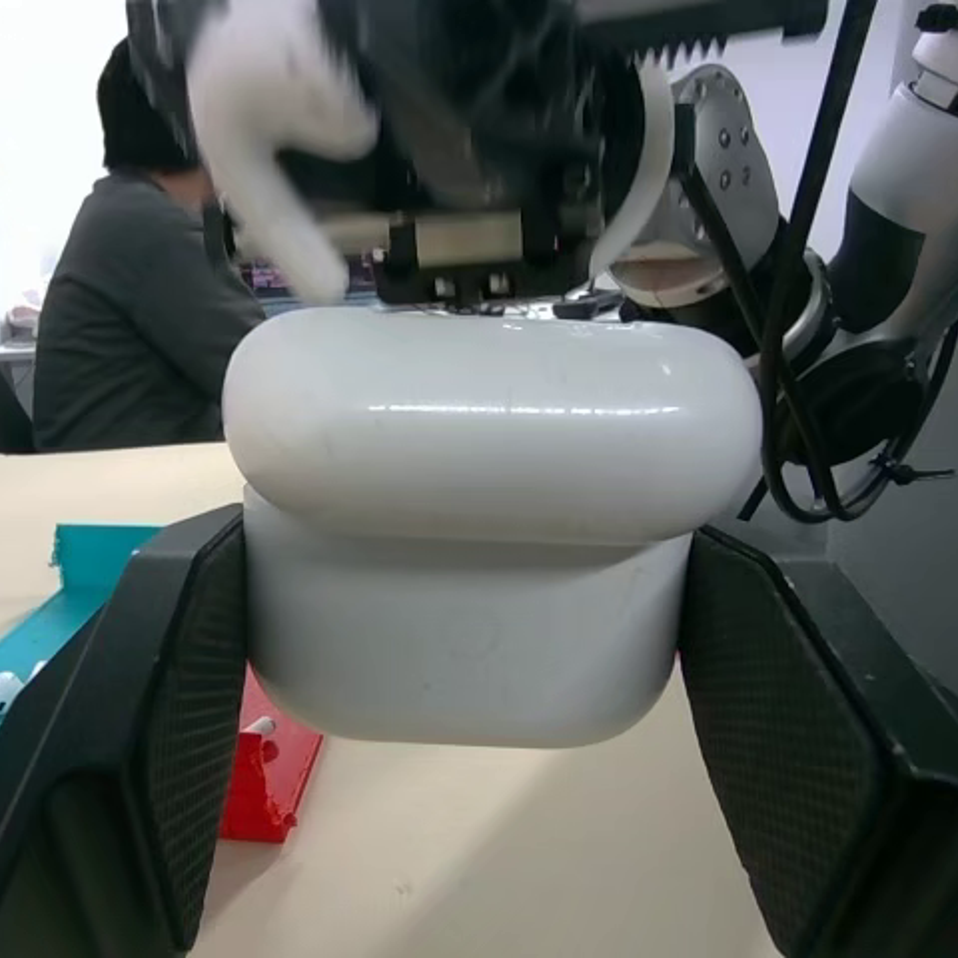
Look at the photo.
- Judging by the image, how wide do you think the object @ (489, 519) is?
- 4.9cm
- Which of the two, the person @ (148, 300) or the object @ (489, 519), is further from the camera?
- the person
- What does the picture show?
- A black gripper holding a smooth white object over a pale table, with robot equipment and a seated person behind it.
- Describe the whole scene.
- A black gripper holds a glossy white rounded object above a pale table, with red and teal trays or holders on the table behind it. Another robot arm with black cables and a white-and-black gripper is close by. In the background, a person in a dark top and black hat sits facing away.
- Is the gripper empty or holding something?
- Holding something
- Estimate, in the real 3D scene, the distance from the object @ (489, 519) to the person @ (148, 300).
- 93.0cm
